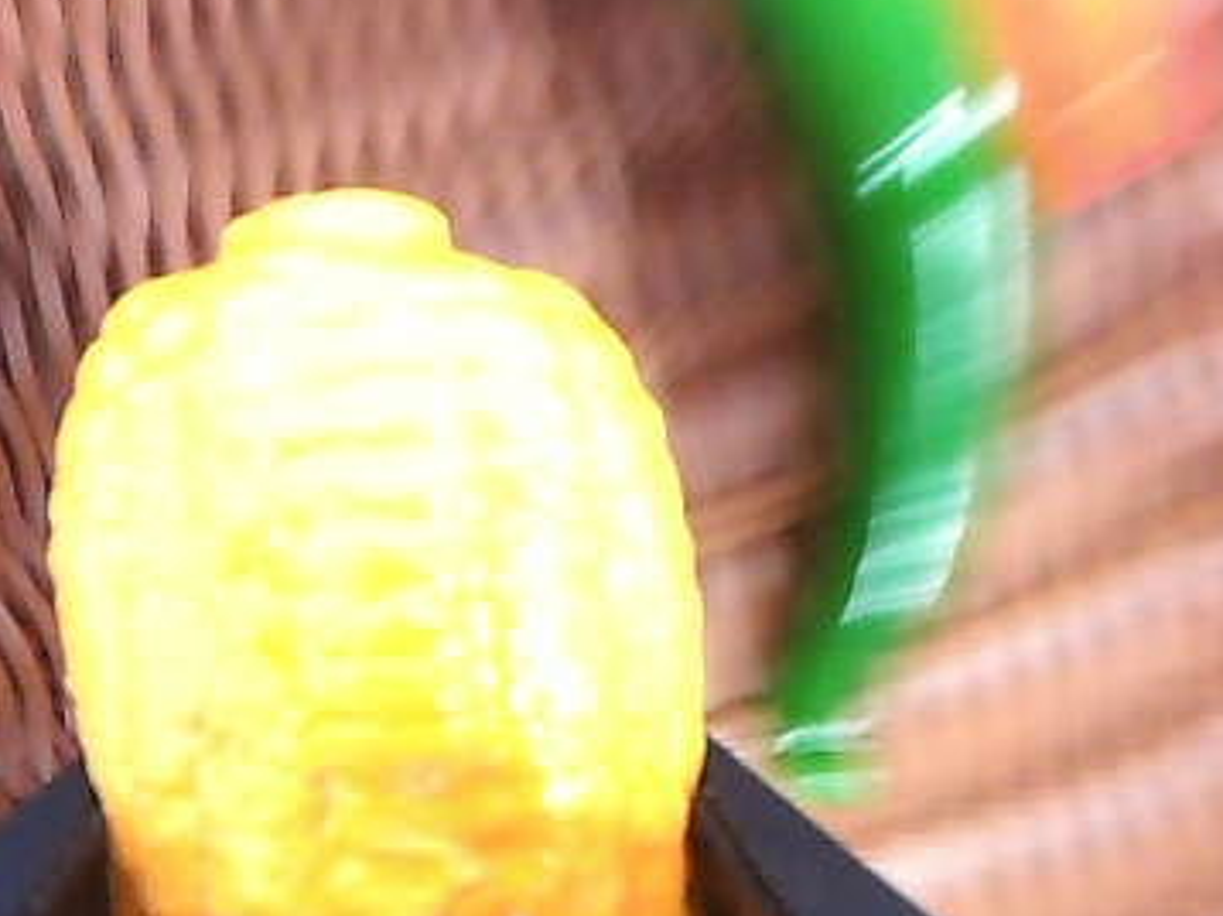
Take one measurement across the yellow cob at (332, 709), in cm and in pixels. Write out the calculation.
True size ≈ 4.2 cm
Opposite edges: (73, 709), (702, 709)
Size in the image = 702 - 73 = 629 px
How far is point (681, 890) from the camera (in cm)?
10.3
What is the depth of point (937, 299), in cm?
15.4
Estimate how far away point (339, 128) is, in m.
0.175
